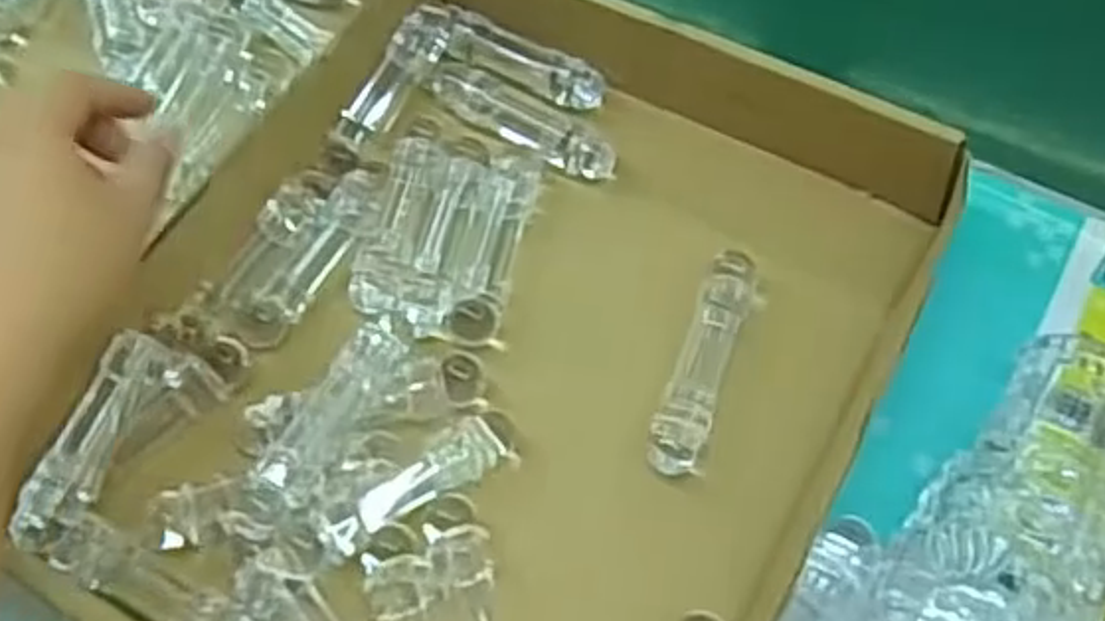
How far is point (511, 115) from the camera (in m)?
0.534
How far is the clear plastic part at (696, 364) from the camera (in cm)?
47.2
